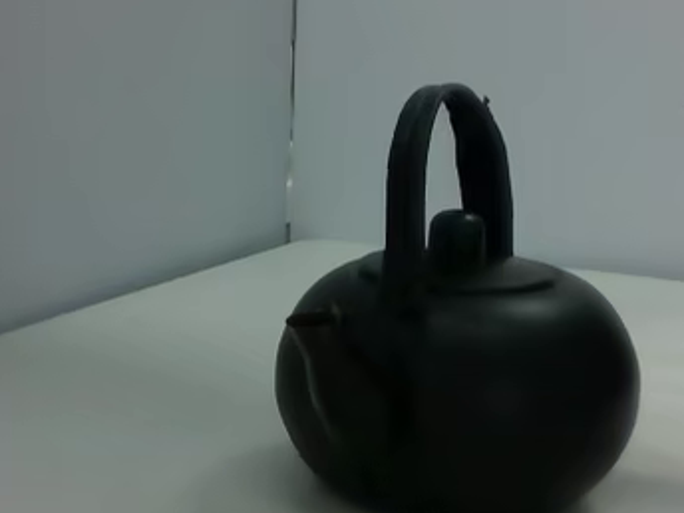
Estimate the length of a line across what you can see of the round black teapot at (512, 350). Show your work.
Actual size ≈ 11.4 cm
Edge pixels: (350, 262), (634, 417)
Size in pixels = √((634 - 350)² + (417 - 262)²) = 324 px
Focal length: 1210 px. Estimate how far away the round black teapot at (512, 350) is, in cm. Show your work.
Distance = focal length × actual size / size in pixels = 1210 × 11.4 / 324 = 42.6 cm
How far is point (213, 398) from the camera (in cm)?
58.6
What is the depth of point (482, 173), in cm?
47.7
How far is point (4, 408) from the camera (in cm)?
57.0
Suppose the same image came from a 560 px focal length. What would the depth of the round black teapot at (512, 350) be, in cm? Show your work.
Distance = focal length × actual size / size in pixels = 560 × 11.4 / 324 = 19.7 cm
